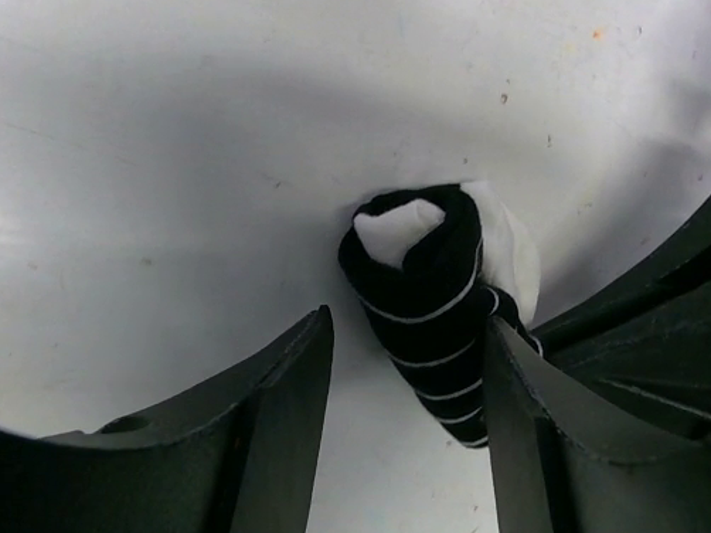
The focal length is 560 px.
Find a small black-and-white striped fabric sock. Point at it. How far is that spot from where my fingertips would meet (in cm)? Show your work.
Where the fingertips would meet: at (406, 326), depth ≈ 14.9 cm
Small black-and-white striped fabric sock: at (428, 302), depth ≈ 14.9 cm
Forward = object depth - fingertip depth = 14.9 - 14.9 = 0.0 cm
Right of the fingertips ≈ 0.6 cm
Down from the fingertips ≈ -0.6 cm
Total distance = √(forward² + right² + down²) = √(0.0² + 0.6² + (-0.6)²) = 0.8 cm
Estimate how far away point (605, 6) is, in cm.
18.3
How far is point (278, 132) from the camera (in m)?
0.138
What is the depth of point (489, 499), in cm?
23.7
